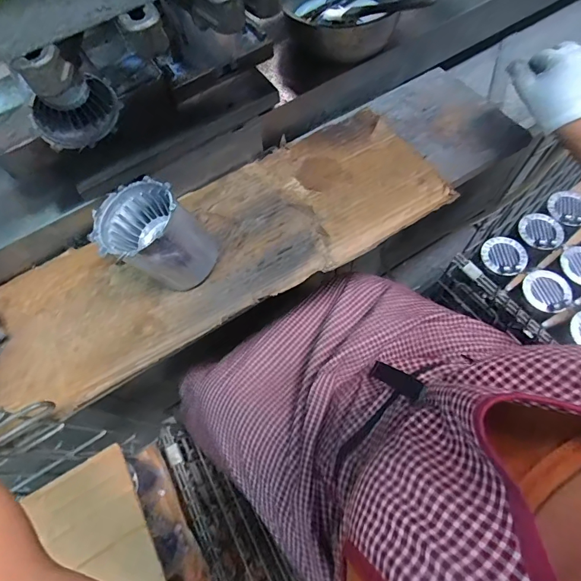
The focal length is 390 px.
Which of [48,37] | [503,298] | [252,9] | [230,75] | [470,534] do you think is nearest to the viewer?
[470,534]

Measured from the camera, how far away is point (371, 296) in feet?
2.165

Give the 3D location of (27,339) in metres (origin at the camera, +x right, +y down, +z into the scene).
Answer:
(-0.329, 0.059, 0.495)

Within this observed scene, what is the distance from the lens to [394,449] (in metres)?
0.305

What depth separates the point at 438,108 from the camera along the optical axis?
58.8cm

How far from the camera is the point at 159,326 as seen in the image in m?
0.483

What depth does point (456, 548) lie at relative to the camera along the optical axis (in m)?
0.217

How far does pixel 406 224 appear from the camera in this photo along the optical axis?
0.516 metres

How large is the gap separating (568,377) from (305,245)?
31.5 centimetres

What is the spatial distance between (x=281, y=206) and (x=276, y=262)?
0.088 m

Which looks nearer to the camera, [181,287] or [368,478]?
[368,478]

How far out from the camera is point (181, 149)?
0.514m

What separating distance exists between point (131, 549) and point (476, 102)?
79.3cm

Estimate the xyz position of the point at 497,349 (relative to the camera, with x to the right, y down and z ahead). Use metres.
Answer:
(0.276, 0.076, 0.538)

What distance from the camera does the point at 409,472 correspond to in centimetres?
27.5

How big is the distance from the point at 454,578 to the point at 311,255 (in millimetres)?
361

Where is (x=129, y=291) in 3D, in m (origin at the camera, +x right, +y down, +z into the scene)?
(-0.208, -0.001, 0.508)

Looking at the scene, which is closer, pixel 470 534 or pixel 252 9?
pixel 470 534

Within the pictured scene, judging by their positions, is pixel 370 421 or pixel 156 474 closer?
pixel 370 421

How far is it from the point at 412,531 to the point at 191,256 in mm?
342

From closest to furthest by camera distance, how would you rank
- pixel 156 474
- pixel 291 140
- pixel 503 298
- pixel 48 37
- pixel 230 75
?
pixel 48 37 → pixel 230 75 → pixel 291 140 → pixel 156 474 → pixel 503 298

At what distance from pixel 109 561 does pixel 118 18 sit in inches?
23.00

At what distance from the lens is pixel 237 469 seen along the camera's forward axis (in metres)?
0.595
